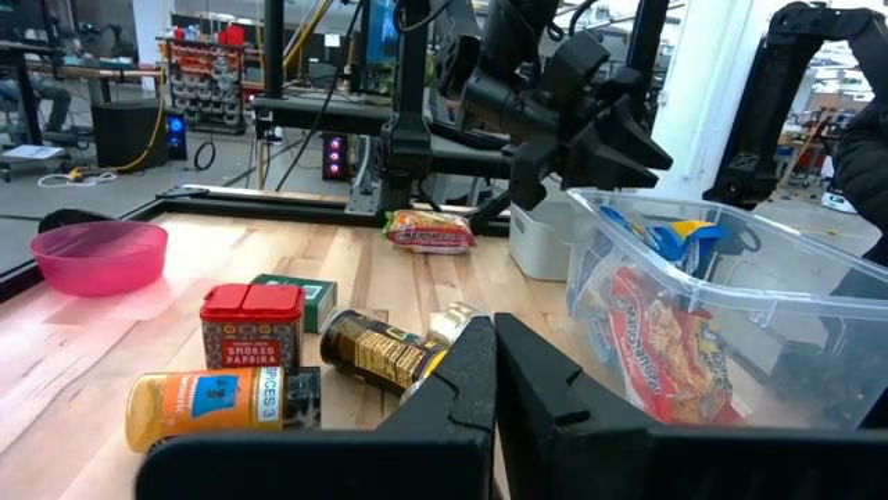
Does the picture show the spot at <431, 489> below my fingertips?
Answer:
yes
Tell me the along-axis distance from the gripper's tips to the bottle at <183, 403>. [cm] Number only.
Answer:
12.5
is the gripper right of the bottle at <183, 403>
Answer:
yes
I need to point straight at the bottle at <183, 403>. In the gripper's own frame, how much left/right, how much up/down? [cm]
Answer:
17.0 to the left; 12.1 down
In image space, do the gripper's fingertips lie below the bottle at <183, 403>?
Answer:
no
